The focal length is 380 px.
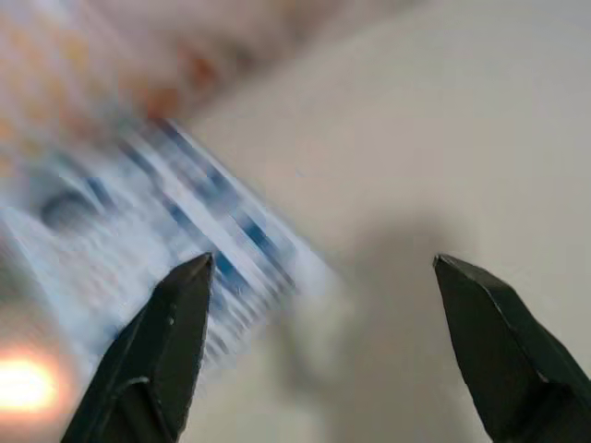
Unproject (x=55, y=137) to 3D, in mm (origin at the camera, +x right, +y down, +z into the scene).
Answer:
(-158, -53, 247)

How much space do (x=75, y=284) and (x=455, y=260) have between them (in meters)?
0.191

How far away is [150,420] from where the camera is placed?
2.70 inches

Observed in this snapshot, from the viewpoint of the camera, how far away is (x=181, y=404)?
0.261 ft

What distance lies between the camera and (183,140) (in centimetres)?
24.7

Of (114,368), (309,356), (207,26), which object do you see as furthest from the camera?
(207,26)

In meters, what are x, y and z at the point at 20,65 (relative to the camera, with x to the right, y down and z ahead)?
(-0.156, -0.086, 0.212)

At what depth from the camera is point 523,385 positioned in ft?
0.223

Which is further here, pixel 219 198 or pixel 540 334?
pixel 219 198

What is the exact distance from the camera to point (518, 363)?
0.069m

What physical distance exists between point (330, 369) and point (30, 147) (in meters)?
0.230

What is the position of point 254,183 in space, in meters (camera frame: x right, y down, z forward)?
(-0.023, -0.019, 0.216)

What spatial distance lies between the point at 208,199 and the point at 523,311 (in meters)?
0.172

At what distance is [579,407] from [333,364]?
0.111 m

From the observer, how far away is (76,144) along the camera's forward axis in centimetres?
25.8

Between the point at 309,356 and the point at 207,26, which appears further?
the point at 207,26

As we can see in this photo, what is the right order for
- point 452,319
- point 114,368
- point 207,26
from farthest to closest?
point 207,26
point 452,319
point 114,368

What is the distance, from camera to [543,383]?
0.208 feet

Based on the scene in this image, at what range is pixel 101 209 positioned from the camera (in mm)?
225

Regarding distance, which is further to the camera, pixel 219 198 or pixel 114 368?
pixel 219 198

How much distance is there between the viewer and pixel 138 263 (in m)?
0.198

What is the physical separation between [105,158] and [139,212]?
60mm

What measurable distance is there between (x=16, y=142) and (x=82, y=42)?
0.077m
